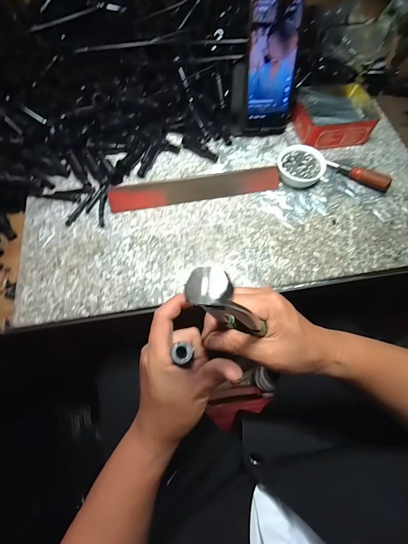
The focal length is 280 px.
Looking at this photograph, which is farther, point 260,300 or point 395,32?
point 395,32

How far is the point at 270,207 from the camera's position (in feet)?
1.399

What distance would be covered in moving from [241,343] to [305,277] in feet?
0.591

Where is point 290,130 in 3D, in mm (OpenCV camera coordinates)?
(161, -262, 505)

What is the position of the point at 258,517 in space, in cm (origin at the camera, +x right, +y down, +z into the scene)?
(4.2, 18.9, 22.2)

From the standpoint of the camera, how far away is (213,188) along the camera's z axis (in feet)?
1.398

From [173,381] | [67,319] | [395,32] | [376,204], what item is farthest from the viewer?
[395,32]

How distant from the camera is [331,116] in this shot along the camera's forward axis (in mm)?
473

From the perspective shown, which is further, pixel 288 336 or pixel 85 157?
pixel 85 157

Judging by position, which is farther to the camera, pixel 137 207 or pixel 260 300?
pixel 137 207

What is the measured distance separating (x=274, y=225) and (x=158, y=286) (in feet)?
0.634

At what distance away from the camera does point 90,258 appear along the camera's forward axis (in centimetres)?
38.5

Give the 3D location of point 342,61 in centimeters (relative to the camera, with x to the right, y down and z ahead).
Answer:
(29.8, -45.1, 57.9)

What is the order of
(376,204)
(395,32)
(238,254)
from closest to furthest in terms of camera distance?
(238,254)
(376,204)
(395,32)

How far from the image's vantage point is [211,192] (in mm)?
428

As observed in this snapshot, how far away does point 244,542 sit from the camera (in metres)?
0.194

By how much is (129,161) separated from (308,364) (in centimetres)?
38.7

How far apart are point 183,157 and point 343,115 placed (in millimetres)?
299

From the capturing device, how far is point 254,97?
439mm

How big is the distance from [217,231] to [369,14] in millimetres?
663

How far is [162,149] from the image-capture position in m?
0.462

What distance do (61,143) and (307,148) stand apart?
1.320 feet

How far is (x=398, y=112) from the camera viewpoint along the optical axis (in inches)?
22.34
